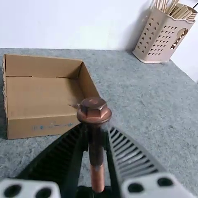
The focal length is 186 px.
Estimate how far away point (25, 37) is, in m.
0.44
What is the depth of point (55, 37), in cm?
47.6
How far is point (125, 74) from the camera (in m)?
0.55
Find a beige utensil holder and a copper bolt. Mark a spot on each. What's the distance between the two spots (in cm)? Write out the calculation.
Beige utensil holder: pixel (165, 33), depth ≈ 56.6 cm
Copper bolt: pixel (94, 113), depth ≈ 11.0 cm
Gap in the image plane ≈ 28.6 cm
Depth gap = 56.6 - 11.0 = 45.6 cm
Distance = √(gap in the image plane² + depth gap²) = √(28.6² + 45.6²) = 53.8 cm
